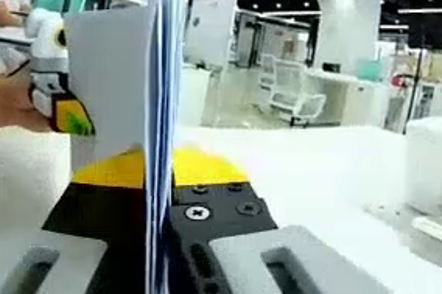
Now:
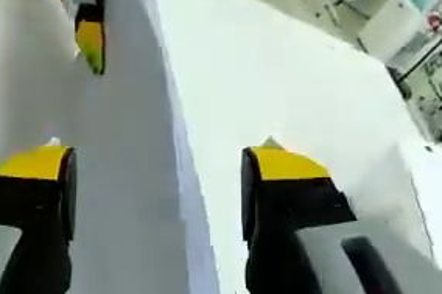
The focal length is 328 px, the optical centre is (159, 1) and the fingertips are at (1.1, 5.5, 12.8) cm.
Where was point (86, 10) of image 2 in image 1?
[59, 96]
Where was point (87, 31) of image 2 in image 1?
[67, 107]
